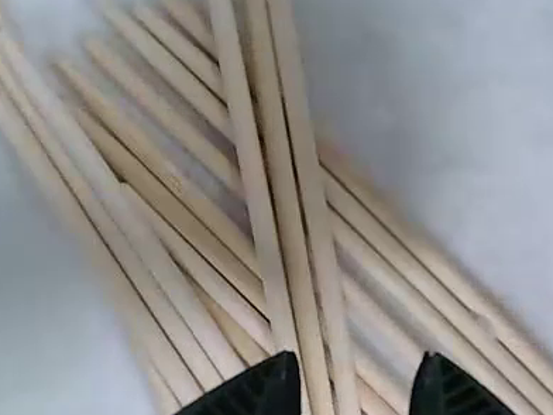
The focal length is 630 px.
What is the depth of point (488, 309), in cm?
16.8
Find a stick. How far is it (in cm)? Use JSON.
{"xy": [171, 69], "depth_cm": 15.2}
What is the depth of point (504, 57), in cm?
16.5
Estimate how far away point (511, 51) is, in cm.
16.5
